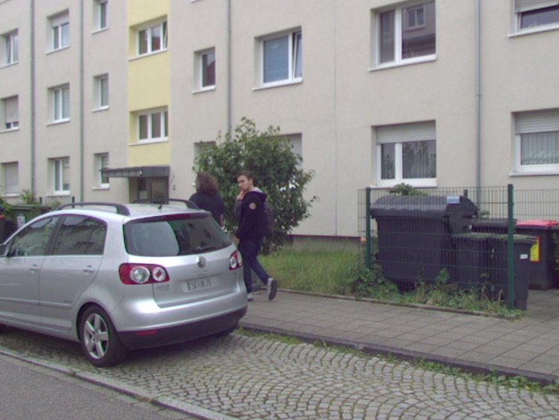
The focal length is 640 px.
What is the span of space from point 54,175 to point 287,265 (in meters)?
17.7

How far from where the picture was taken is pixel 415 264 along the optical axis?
879cm

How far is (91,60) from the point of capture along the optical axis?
77.0 ft

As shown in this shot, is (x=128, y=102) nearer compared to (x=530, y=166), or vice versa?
(x=530, y=166)

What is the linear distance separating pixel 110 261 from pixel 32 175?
71.7 ft

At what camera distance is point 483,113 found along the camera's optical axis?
1310cm

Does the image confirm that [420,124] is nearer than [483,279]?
No

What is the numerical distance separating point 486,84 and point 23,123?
2052 centimetres

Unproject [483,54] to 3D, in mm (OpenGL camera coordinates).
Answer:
(4212, 3132, -13097)

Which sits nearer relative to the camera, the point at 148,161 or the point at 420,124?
the point at 420,124

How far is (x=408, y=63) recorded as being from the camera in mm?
14257

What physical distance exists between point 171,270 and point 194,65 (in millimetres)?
14165

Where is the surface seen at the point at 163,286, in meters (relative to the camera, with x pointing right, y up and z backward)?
(-1.12, -0.72, -6.35)

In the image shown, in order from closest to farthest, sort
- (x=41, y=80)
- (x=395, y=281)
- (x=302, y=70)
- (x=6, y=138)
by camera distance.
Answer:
(x=395, y=281)
(x=302, y=70)
(x=41, y=80)
(x=6, y=138)

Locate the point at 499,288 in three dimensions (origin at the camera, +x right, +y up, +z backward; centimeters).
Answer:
(280, -98, -809)

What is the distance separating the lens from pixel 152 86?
2105 cm

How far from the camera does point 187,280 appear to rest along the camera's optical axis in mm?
6411

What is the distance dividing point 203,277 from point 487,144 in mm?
8424

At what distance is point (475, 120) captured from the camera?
13.3 meters

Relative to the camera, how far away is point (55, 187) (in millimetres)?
26010

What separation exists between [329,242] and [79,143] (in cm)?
1210

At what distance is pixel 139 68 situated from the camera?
21.4 m

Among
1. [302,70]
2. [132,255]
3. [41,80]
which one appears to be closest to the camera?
[132,255]
